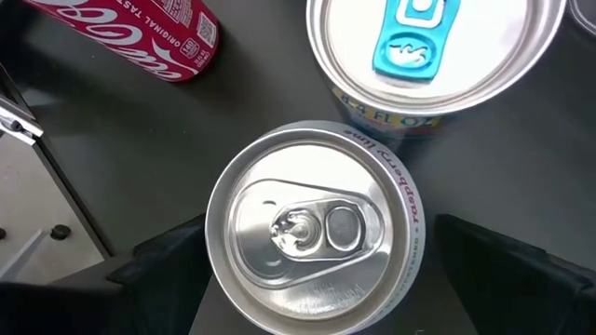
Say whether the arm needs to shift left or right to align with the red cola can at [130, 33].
left
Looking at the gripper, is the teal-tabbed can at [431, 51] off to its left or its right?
right
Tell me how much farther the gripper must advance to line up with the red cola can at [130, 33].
~0.087 m
